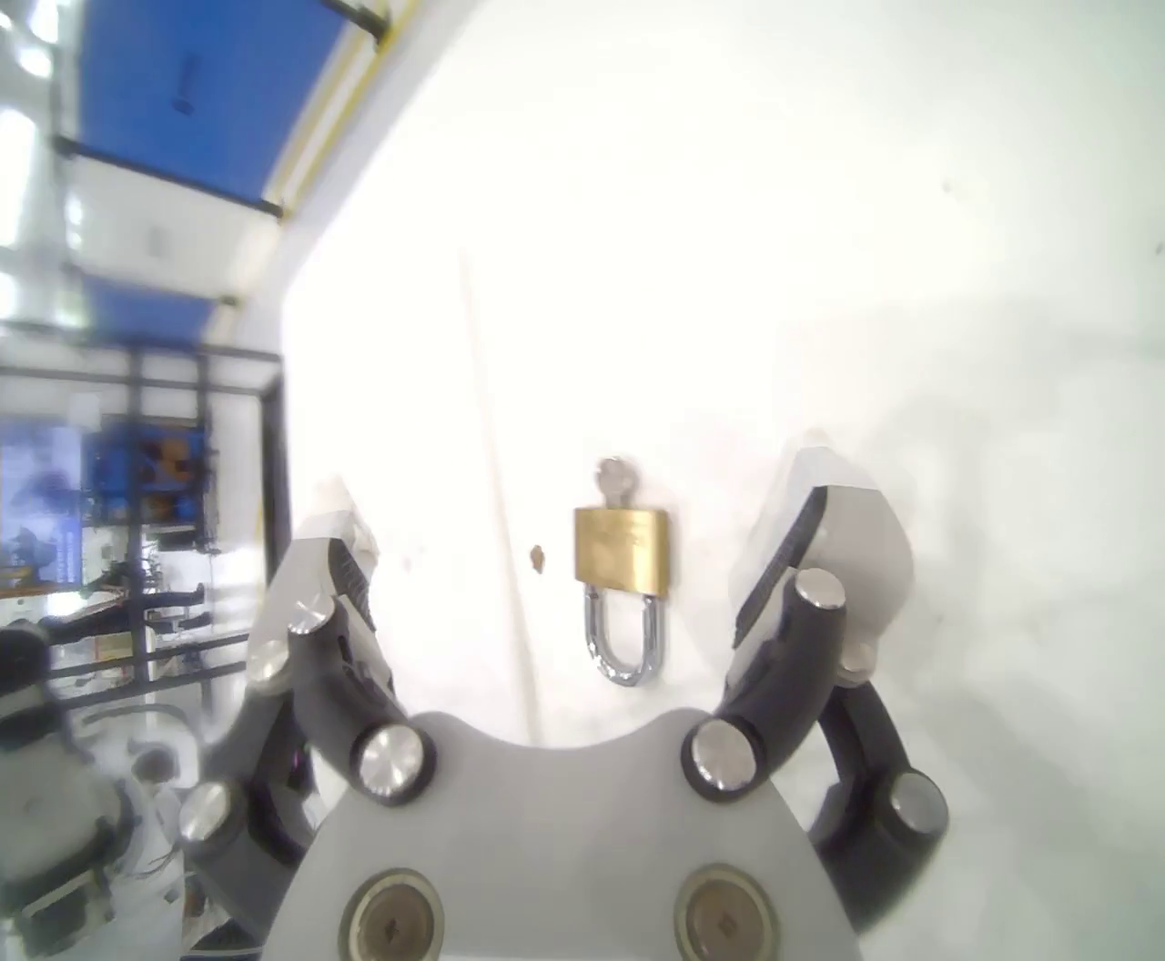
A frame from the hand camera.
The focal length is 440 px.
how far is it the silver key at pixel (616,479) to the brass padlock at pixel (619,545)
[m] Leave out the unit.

0.030

